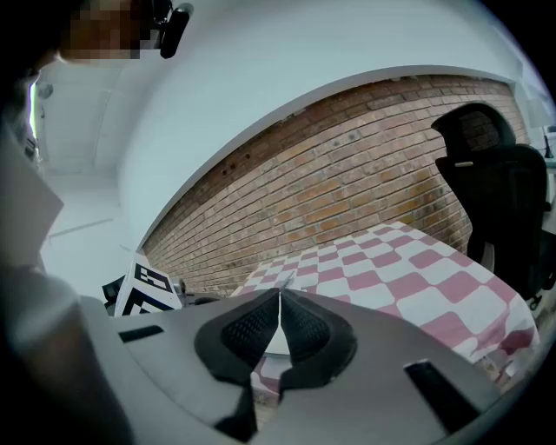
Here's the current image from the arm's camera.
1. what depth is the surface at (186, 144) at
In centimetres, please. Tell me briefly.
About 66.4cm.
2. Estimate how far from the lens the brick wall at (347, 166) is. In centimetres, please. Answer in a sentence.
The camera is 55.6cm from the brick wall at (347, 166).
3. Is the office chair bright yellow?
No, it's black.
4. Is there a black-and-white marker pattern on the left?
Yes, there is.
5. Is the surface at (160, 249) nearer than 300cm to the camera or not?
yes
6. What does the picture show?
A wide-angle view past a gripper shows a table with a checkered cloth, a black office chair and a brick wall.
